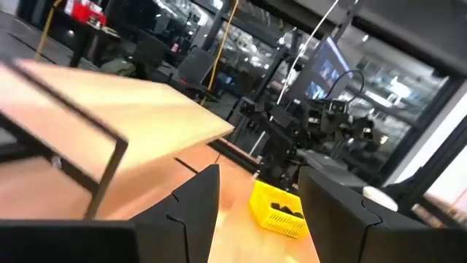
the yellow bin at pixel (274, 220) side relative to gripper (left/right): right
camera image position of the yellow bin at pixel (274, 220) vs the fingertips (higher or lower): lower
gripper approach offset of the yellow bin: 13 in
